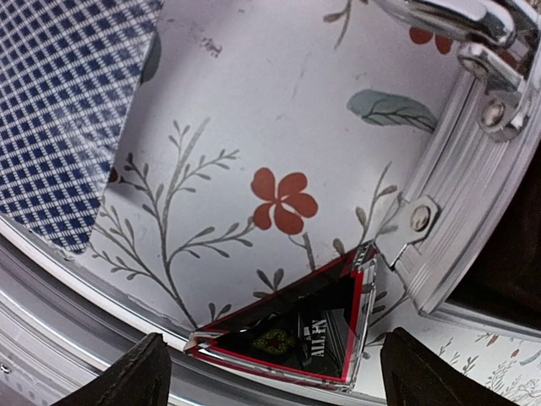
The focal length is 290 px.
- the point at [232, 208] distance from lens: 7.4 cm
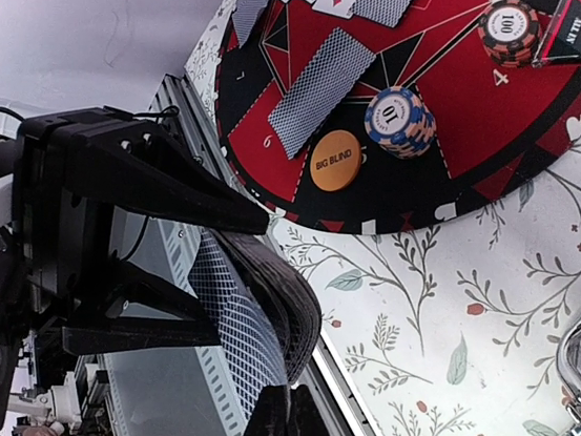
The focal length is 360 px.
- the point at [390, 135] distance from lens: 20.9 cm
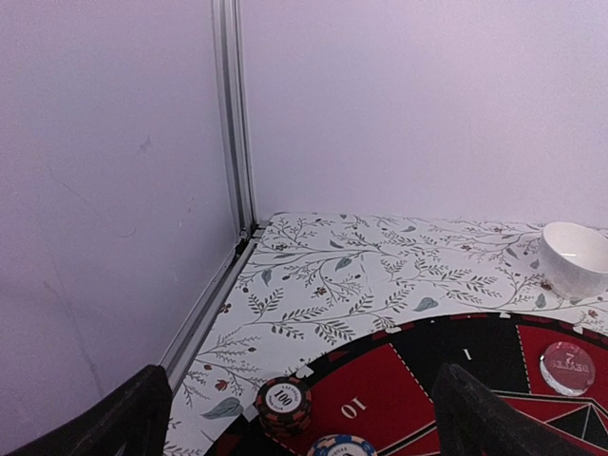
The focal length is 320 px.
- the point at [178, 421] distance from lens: 21.2 cm
